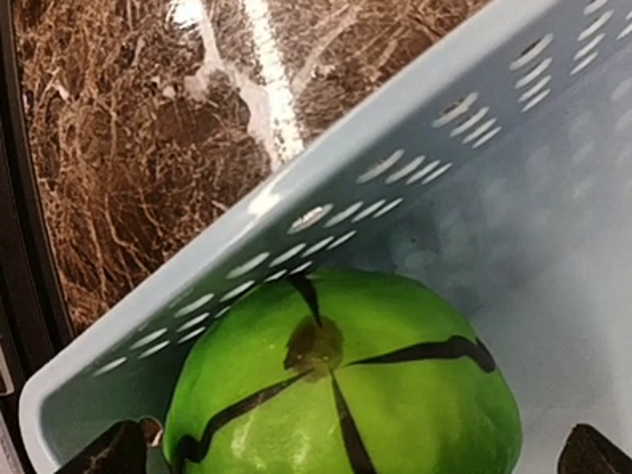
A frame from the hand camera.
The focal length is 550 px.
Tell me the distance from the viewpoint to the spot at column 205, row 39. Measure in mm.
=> 173 millimetres
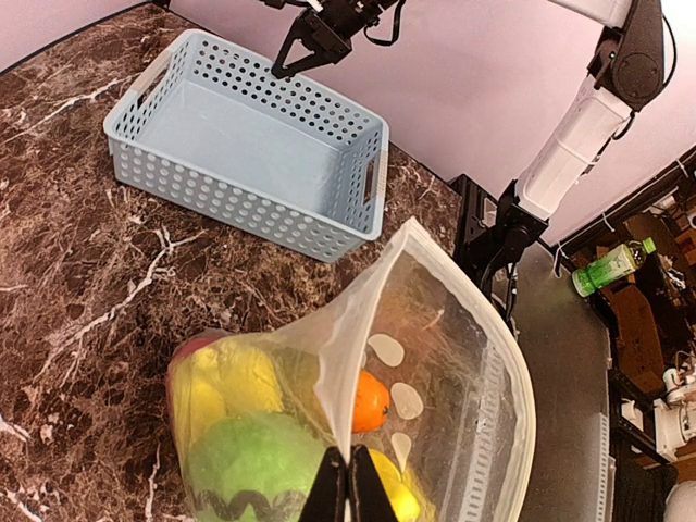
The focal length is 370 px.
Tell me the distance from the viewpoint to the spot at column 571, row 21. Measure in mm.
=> 430 millimetres
